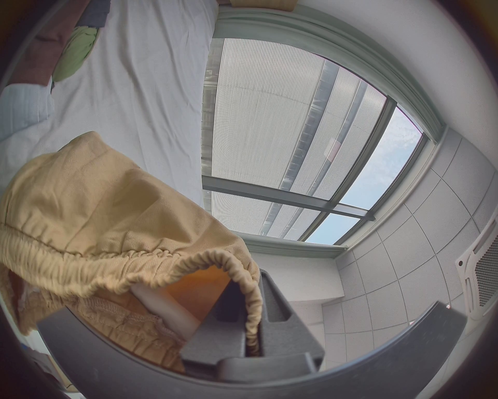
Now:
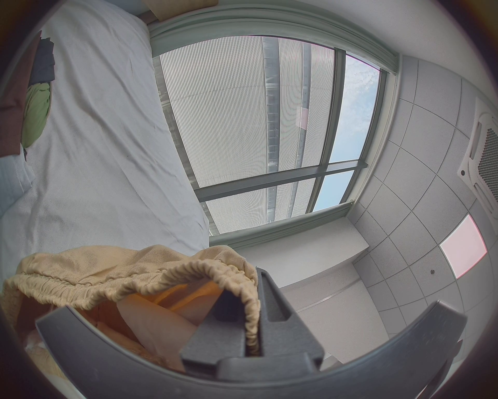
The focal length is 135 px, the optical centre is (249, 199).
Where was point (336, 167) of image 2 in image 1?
[344, 210]
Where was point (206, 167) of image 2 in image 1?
[223, 159]
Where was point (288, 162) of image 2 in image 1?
[303, 185]
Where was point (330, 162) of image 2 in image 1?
[340, 202]
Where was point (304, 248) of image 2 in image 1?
[283, 272]
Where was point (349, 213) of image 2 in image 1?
[338, 258]
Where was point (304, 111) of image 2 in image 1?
[337, 144]
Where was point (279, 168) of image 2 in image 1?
[292, 188]
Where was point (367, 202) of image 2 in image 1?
[360, 254]
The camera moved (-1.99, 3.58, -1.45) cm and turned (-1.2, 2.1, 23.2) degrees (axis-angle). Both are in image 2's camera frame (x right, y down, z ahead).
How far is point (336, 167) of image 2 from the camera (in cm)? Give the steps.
Same point in image 1: (344, 210)
Lens distortion: too large to triangulate
Depth by eye: about 166.6 cm
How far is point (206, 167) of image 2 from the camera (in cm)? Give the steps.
Same point in image 1: (223, 159)
Lens distortion: small
Without the rotation = (223, 159) rotated by (1.2, -2.1, -23.2) degrees = (203, 170)
Parallax in x = 203 - 206 = -3 px, too small to triangulate
Depth by eye: about 134.0 cm
